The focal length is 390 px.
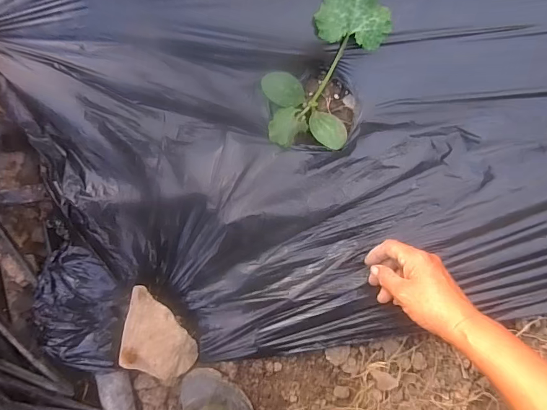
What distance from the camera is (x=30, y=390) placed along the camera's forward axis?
0.526m

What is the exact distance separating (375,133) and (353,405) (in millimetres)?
366

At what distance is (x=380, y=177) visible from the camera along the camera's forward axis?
53.1 cm

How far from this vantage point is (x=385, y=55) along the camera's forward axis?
499 mm

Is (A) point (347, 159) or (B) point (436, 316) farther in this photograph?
(A) point (347, 159)

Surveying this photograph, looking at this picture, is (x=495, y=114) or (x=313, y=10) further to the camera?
(x=495, y=114)

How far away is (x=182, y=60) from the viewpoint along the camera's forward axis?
0.462 m

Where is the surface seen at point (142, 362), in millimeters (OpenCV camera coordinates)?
(-166, 200, 514)

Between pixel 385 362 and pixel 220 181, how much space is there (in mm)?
321

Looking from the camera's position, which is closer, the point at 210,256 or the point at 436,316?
the point at 436,316

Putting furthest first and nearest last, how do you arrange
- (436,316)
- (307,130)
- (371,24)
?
(307,130) > (371,24) > (436,316)

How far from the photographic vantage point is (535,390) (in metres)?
0.315

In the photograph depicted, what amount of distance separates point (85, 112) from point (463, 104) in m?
0.479

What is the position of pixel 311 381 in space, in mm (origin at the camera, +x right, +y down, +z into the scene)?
(53, 240, 546)

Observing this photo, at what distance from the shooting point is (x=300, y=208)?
514 mm

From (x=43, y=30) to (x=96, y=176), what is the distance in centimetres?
16.7

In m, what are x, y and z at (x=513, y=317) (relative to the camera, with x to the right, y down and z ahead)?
(0.313, 0.146, 0.515)

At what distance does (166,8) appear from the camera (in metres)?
0.435

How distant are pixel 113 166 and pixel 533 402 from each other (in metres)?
0.459

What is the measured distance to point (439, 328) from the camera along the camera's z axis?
1.245 ft

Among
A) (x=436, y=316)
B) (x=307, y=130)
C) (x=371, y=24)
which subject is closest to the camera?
(x=436, y=316)

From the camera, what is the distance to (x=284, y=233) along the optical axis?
1.722ft

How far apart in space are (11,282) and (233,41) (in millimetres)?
432
